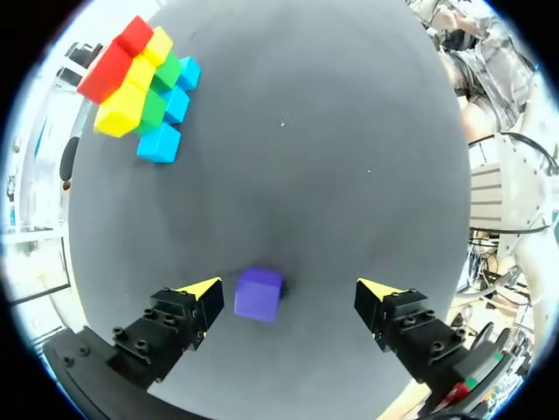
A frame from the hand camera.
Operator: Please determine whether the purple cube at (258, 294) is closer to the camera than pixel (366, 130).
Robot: yes
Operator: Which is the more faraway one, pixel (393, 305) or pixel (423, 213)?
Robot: pixel (423, 213)
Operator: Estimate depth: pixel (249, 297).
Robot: 4.5 in
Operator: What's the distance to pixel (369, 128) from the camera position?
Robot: 5.4 in
